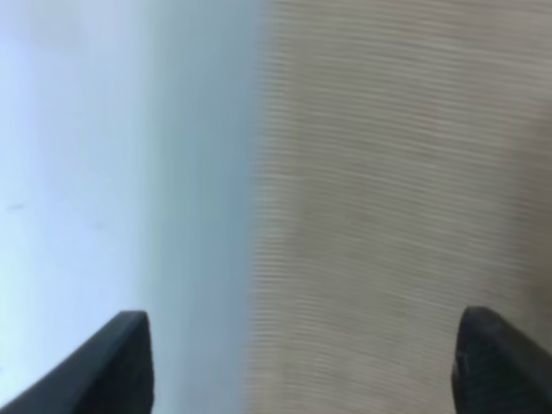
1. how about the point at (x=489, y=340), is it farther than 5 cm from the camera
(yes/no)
yes
